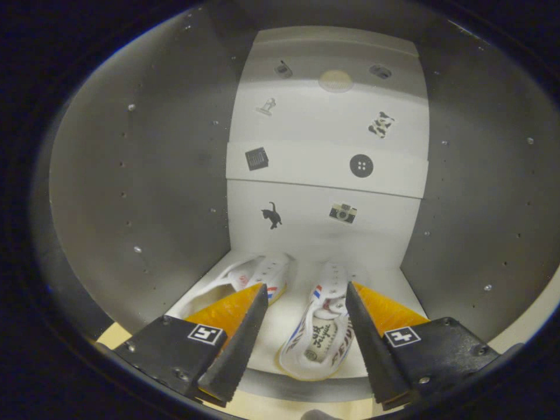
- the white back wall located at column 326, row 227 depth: 29.4 cm
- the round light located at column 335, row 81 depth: 22.8 cm
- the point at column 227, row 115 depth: 27.4 cm
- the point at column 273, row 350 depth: 13.3 cm
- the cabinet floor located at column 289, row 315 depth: 18.8 cm
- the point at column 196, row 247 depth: 25.6 cm
